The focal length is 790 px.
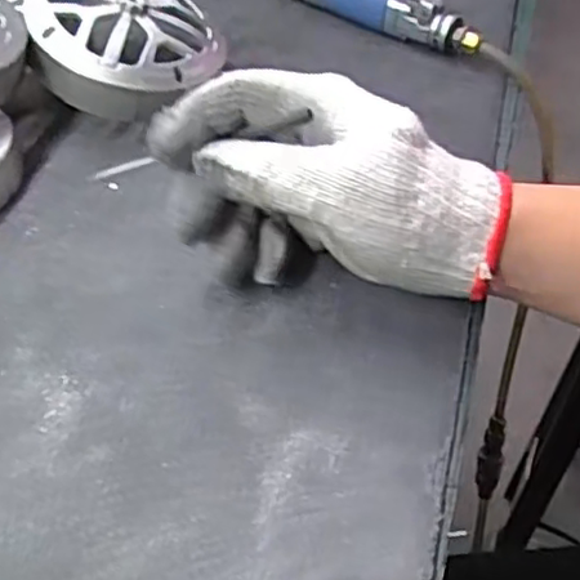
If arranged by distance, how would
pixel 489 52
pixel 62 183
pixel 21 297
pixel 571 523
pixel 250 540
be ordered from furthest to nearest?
pixel 571 523 > pixel 489 52 > pixel 62 183 > pixel 21 297 > pixel 250 540

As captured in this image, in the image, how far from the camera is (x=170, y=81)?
1.476 ft

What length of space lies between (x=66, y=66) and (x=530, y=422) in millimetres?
847

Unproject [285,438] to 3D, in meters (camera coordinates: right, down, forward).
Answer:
(-0.002, 0.061, 0.327)

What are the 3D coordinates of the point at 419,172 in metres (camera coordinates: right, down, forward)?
(0.055, -0.050, 0.328)

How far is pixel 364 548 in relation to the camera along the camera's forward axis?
0.295 meters

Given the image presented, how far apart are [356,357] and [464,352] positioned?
5.0cm

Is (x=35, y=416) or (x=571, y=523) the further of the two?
(x=571, y=523)

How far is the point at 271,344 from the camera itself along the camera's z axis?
361mm

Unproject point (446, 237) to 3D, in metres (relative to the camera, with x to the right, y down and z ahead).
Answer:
(0.067, -0.022, 0.333)

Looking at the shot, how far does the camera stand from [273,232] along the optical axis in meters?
0.374

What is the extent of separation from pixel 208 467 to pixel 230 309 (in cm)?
8.1

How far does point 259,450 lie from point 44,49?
10.36 inches

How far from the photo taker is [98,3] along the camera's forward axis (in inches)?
18.17

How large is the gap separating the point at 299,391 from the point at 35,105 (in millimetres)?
266

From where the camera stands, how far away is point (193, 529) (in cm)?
30.0

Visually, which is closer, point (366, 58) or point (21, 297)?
point (21, 297)

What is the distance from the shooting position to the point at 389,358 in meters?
0.358

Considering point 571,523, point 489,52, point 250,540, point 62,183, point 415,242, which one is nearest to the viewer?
point 250,540

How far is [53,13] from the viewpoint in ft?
1.458

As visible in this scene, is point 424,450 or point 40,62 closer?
point 424,450

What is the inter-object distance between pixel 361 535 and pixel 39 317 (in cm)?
17.8

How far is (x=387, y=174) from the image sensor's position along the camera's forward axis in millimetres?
324
